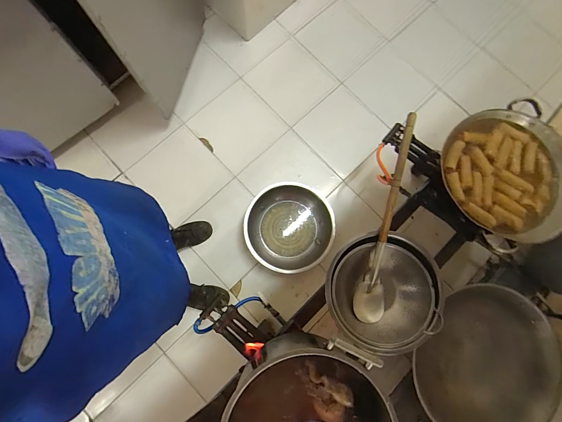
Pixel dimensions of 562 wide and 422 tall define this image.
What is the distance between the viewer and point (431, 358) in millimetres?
1307

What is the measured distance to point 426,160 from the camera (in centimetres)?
114.3

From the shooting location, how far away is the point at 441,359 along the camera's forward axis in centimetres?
128.4

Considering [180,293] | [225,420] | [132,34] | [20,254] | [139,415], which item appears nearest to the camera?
[20,254]

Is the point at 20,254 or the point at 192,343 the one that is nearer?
the point at 20,254

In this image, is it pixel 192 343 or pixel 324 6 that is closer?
pixel 192 343

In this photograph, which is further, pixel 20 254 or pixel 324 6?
pixel 324 6

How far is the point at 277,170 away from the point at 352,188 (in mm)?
392

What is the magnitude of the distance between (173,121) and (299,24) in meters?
0.884

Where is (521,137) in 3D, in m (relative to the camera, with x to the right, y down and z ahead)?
(0.836, -0.255, 1.009)

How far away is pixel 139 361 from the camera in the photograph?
127.9 centimetres

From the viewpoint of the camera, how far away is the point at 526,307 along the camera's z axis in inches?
45.58

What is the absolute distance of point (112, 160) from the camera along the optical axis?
4.531ft

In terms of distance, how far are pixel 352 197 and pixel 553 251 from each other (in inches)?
36.59

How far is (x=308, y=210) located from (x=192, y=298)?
2.119 ft

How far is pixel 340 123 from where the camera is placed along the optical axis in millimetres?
1486

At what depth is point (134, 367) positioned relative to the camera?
1.277 meters

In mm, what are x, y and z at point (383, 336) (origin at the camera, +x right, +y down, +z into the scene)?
(356, 436, 1009)

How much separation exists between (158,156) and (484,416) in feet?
5.813

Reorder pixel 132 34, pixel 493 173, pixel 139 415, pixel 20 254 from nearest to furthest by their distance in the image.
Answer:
1. pixel 20 254
2. pixel 493 173
3. pixel 132 34
4. pixel 139 415

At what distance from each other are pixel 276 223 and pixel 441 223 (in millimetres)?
799

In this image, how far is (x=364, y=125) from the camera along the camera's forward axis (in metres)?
1.456

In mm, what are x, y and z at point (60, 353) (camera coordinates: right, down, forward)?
(-241, 156, 317)
